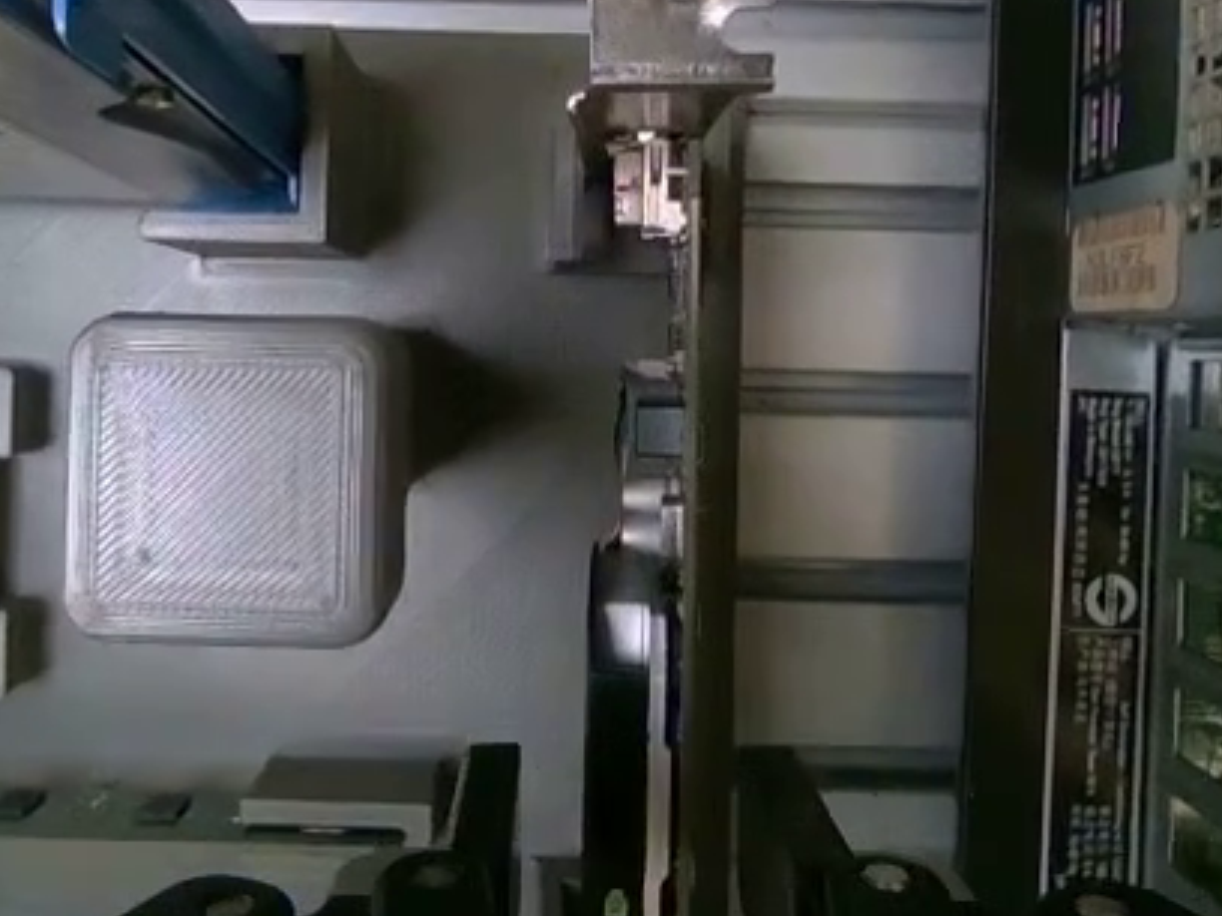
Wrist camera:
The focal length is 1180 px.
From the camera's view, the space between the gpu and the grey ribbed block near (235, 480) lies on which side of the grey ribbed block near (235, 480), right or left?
right
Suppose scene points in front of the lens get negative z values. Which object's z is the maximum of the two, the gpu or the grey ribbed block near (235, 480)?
the grey ribbed block
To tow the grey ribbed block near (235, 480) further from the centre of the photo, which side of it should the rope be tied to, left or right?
left
